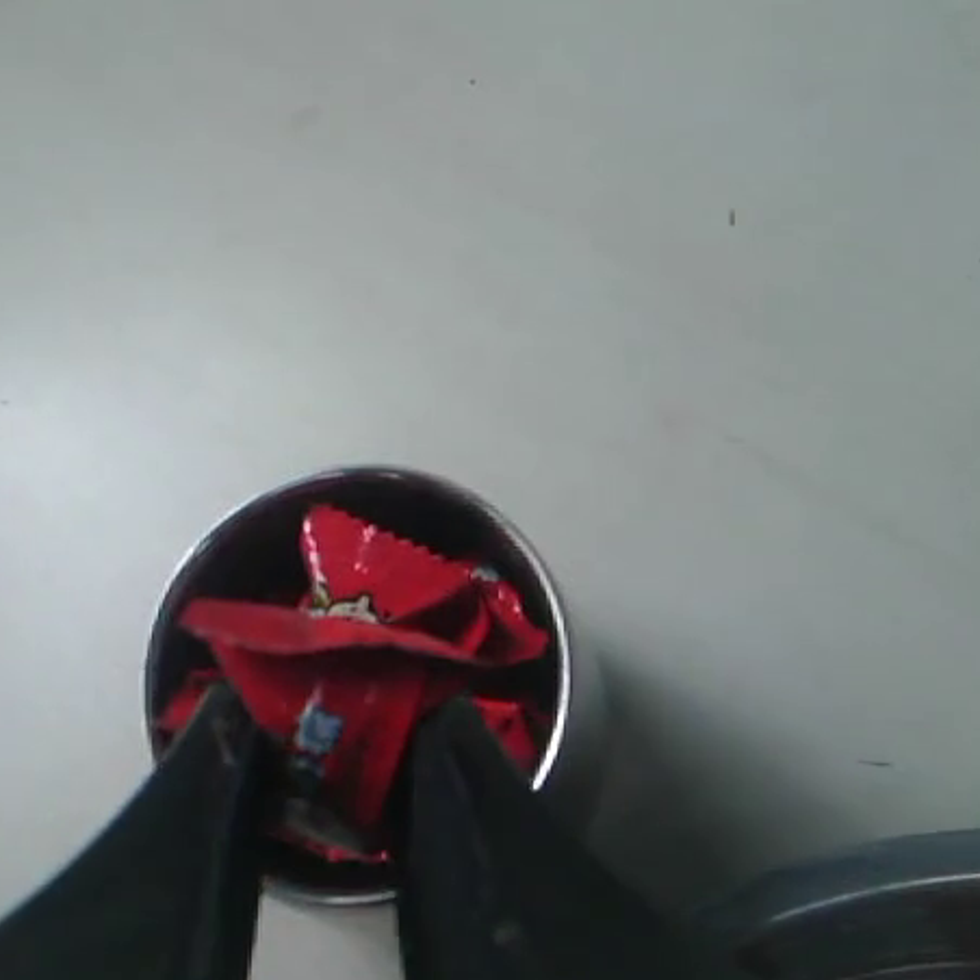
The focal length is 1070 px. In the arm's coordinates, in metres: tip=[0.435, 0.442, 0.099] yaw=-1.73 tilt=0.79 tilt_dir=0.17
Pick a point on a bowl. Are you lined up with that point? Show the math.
Bowl: at (248, 553)
Going straight down, the gripper lands at: (338, 758)
Offset right in the picture ≈ -0.028 m
Offset up in the picture ≈ 0.038 m
Picture right, in the arm's axes = (cos(yaw), sin(yaw)) = (cos(-1.73), sin(-1.73)) = (-0.159, -0.987)
Picture up, in the arm's axes = (-sin(yaw), cos(yaw)) = (0.987, -0.159)
Move = offset right × picture right + offset up × picture up = -0.028 × (-0.159, -0.987) + 0.038 × (0.987, -0.159) = (0.042, 0.022) m
Goal = tip + move = (0.435, 0.442) + (0.042, 0.022) = (0.477, 0.464) m
Distance to move = √(0.042² + 0.022²) = 0.047 m
Lined up (within 0.02 m)? 0.047 ≥ 0.02, so no
